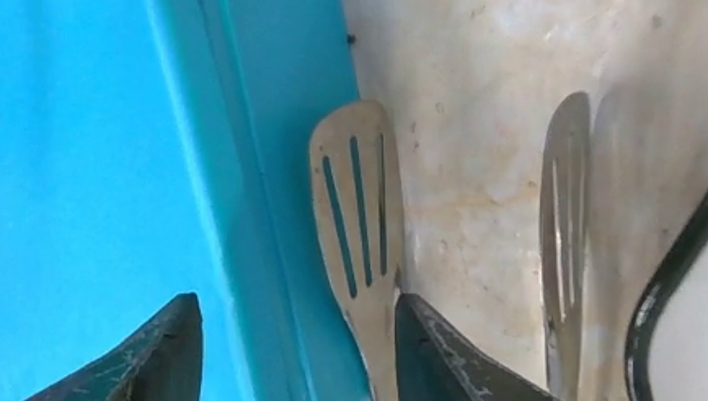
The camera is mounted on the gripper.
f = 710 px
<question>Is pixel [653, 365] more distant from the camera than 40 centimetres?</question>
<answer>No</answer>
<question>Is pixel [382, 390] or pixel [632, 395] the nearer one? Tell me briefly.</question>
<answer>Comparing pixel [382, 390] and pixel [632, 395], the smaller distance from the camera belongs to pixel [632, 395].</answer>
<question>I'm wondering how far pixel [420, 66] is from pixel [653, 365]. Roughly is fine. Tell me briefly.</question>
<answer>The real-world distance between pixel [653, 365] and pixel [420, 66] is approximately 10 centimetres.</answer>
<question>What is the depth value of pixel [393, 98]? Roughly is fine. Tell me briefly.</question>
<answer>The distance between the lens and pixel [393, 98] is 22 centimetres.</answer>
